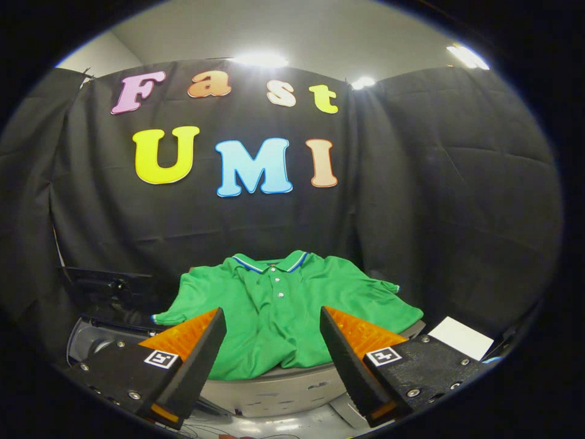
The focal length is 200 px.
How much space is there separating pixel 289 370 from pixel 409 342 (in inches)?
6.53

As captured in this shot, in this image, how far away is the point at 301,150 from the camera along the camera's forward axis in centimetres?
98.1

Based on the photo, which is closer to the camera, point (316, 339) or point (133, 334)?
point (316, 339)

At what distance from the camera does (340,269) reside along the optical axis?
15.50 inches

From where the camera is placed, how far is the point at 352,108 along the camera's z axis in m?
1.096

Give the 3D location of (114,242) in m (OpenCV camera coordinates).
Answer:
(-0.791, 0.108, 0.624)

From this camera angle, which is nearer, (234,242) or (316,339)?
(316,339)

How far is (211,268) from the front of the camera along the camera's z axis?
1.277ft

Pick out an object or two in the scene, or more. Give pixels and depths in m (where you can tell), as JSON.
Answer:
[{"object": "white card", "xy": [462, 337]}, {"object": "raised black panel", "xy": [111, 286], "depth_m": 0.300}, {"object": "grey tabletop", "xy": [270, 387]}, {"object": "green polo shirt", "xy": [276, 311], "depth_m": 0.265}]

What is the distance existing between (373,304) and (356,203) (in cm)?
92.5

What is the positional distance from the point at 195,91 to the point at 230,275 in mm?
1040

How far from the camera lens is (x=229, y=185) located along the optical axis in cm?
88.0

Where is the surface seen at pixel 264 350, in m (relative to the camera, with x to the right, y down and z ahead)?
(-0.026, 0.163, 0.171)

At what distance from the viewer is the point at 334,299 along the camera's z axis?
30.3 centimetres

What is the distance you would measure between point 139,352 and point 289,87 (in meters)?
1.301

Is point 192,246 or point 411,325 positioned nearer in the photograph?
point 411,325

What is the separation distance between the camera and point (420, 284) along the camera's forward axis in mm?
807

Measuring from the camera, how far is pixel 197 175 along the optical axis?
0.819 m
